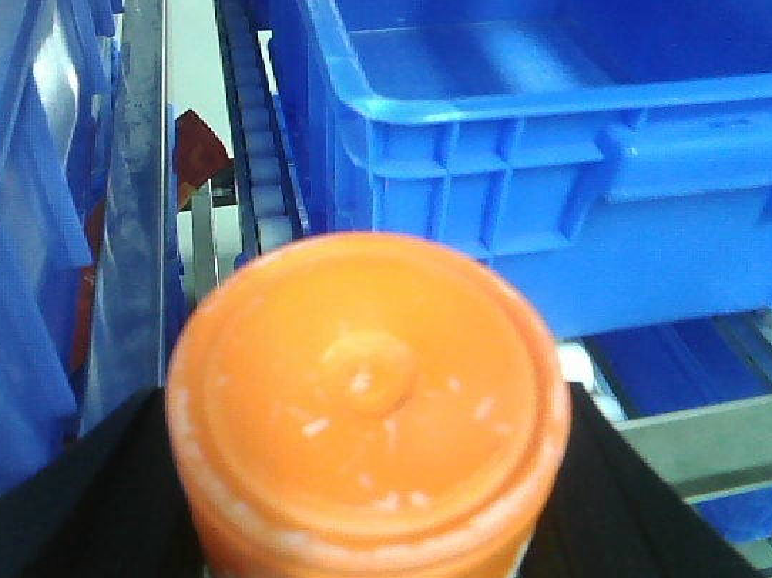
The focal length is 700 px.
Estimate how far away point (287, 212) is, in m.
0.48
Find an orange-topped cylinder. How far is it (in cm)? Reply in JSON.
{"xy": [366, 405], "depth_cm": 8.3}
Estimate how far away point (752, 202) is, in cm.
34.6
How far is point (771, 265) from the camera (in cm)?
38.3
